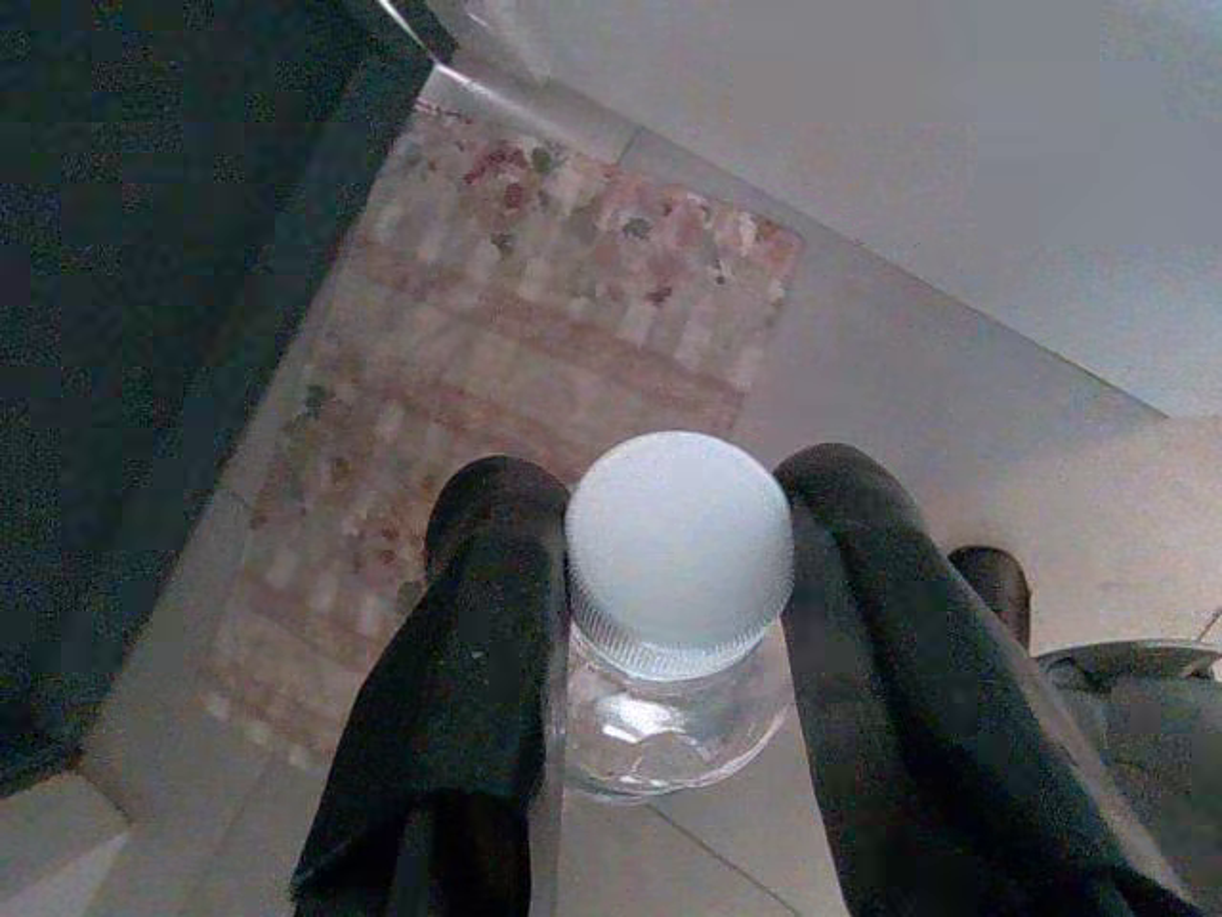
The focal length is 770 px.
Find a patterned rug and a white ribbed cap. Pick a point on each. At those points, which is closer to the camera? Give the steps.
Patterned rug: pixel (537, 304), depth ≈ 70.3 cm
White ribbed cap: pixel (676, 524), depth ≈ 9.0 cm
Depths: 9.0 < 70.3
Closer: white ribbed cap
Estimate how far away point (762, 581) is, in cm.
8.9
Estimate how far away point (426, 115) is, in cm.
72.1
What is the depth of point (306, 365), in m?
0.757
